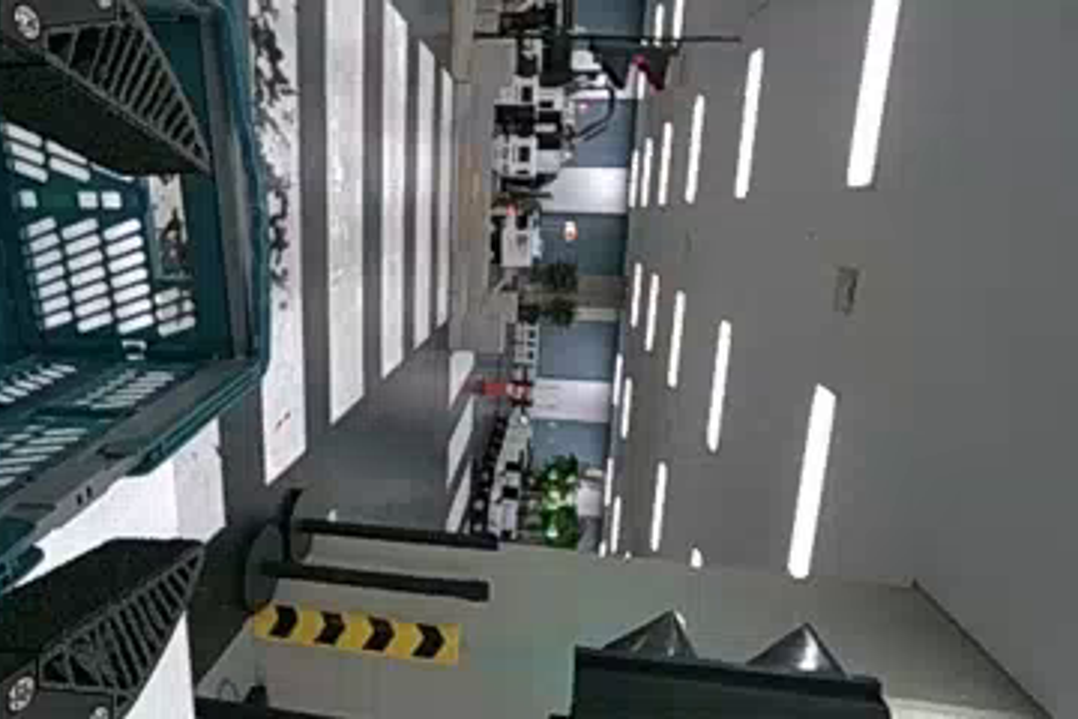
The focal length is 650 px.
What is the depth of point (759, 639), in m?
2.408
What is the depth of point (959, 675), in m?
2.223
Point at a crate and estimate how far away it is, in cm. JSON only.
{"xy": [73, 322], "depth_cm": 38.4}
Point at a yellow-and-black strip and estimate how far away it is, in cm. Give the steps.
Position in the image: (288, 624)
Endpoints: (255, 619), (457, 647)
Size in the image = √((457 − 255)² + (647 − 619)²) = 204 px
Real size ≈ 78.0 cm
Distance from the camera = focal length × real size ÷ size in the image = 650 × 78.0 ÷ 204 = 248.5 cm
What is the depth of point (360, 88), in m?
3.325
